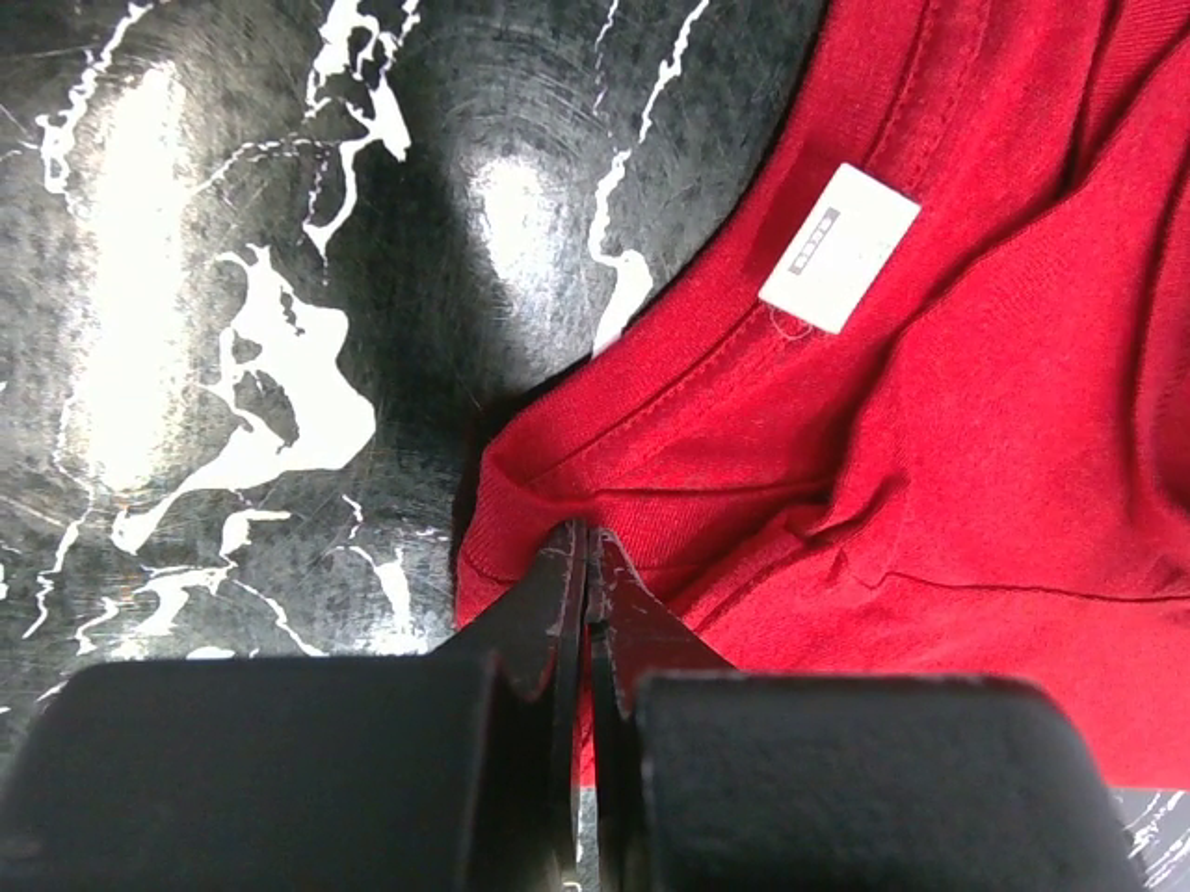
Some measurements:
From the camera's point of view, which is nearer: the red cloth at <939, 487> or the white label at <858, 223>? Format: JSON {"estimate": "white label"}
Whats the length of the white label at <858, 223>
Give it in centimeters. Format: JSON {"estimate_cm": 2.5}
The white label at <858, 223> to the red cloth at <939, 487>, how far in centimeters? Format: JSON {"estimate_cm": 7.7}
